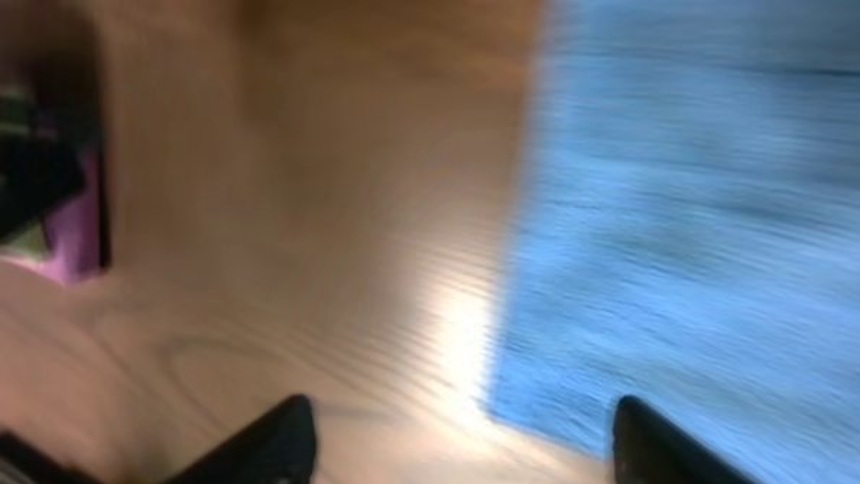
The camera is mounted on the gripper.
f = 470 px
What's the fingertip-to-target distance if the target is the blue cloth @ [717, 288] (centimetres)? Reply in plain English.
Answer:
Estimated at 14.4 cm.
